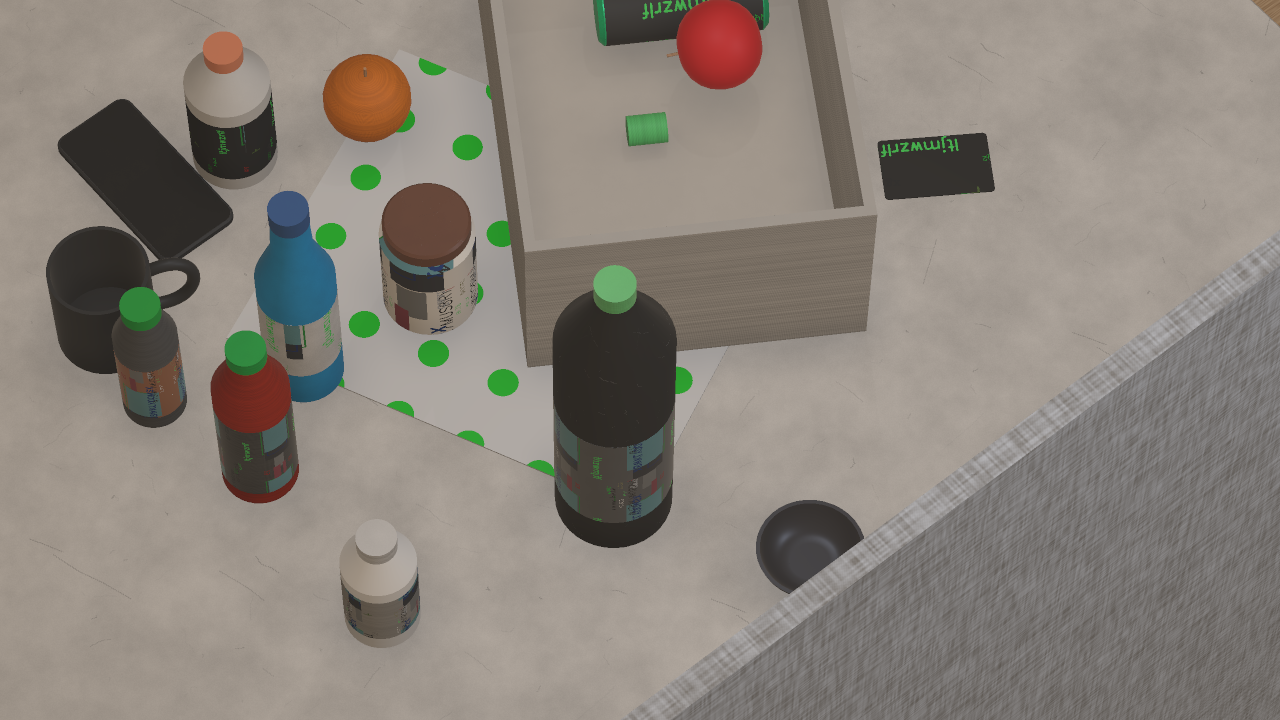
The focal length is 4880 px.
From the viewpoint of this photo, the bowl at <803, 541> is 11.9 feet away.
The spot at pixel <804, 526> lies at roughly 11.9 feet from the camera.
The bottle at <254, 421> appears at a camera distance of 11.6 feet.
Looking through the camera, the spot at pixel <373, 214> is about 12.4 feet away.
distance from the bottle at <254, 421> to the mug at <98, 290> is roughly 0.8 feet
